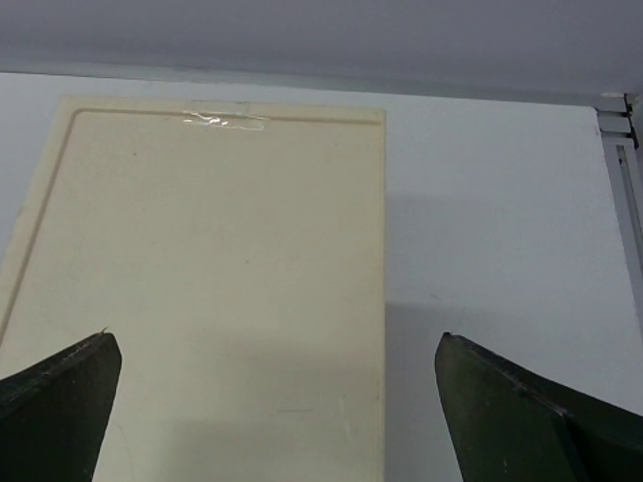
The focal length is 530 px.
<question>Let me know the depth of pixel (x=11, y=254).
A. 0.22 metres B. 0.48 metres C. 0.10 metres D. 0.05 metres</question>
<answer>A</answer>
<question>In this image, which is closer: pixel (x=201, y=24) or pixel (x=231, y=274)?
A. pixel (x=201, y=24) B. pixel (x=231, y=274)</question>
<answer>B</answer>
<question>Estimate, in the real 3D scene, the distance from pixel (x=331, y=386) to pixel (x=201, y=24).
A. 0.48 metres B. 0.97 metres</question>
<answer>A</answer>
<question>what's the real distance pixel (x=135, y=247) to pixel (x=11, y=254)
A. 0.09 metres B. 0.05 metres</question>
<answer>B</answer>
